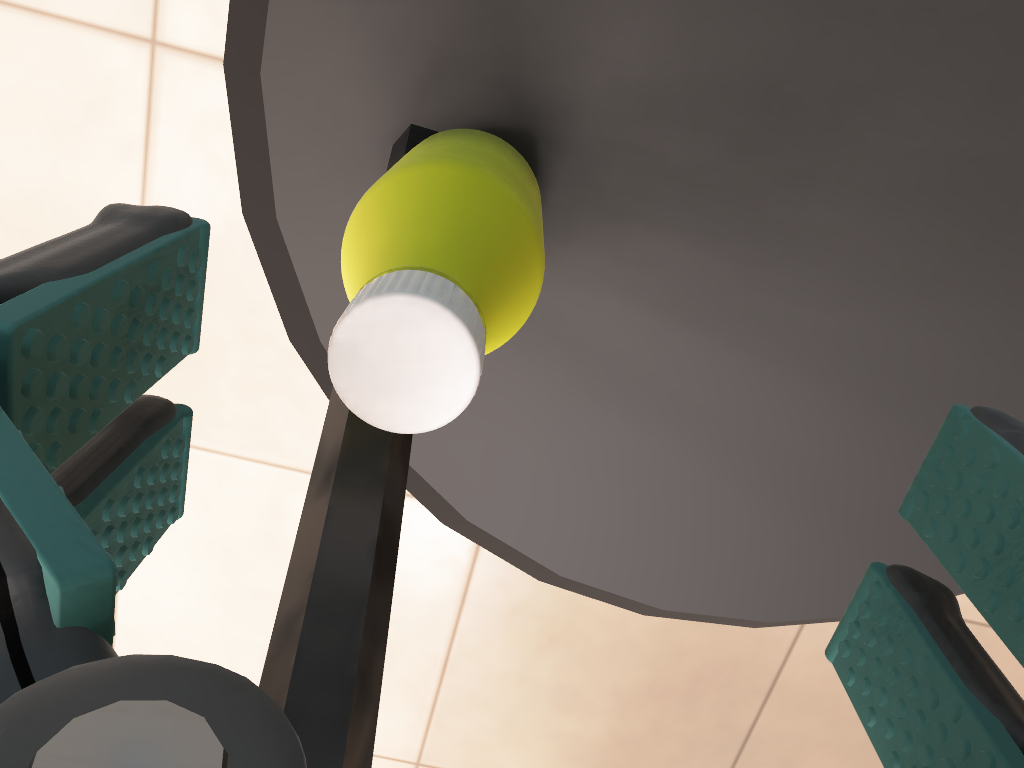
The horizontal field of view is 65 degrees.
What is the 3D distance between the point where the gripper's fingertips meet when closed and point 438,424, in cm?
3.6

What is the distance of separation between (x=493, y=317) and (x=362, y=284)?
0.03 metres

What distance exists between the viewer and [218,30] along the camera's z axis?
57.3 centimetres

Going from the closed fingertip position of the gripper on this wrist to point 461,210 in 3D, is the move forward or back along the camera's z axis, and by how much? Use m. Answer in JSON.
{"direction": "forward", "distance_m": 0.063}

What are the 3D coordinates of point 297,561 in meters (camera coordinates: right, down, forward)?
(-0.039, 0.033, 0.148)

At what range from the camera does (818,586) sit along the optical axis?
36.4 centimetres

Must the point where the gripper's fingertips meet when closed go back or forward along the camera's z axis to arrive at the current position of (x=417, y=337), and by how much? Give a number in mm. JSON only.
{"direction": "forward", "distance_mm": 22}

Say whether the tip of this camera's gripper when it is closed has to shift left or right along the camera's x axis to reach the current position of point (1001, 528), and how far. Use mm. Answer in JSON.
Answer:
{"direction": "right", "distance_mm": 59}

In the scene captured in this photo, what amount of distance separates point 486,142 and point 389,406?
0.13 metres

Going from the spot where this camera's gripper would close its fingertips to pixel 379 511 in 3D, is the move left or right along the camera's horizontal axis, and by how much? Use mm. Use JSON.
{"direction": "left", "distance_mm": 31}

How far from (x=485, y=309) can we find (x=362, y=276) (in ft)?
0.10

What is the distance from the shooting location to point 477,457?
341 mm

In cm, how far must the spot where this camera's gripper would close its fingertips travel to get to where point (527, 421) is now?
20.6

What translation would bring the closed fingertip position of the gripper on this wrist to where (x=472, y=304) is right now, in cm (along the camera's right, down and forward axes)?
(-1.4, -2.8, 3.5)

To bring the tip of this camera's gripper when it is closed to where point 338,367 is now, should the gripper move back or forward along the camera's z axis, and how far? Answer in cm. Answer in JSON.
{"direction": "forward", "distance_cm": 2.5}

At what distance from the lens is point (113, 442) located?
0.11 meters

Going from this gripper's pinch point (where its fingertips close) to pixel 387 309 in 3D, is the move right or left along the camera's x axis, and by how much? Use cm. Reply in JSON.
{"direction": "left", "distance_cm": 2.9}

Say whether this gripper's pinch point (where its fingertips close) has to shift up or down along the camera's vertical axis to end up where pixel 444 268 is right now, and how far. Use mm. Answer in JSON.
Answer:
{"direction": "up", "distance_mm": 37}

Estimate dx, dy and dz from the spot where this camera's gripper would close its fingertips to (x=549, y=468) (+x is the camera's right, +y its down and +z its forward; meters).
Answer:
(0.010, 0.024, 0.214)

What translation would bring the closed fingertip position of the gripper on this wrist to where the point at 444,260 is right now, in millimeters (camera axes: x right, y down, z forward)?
(-21, -39, 46)
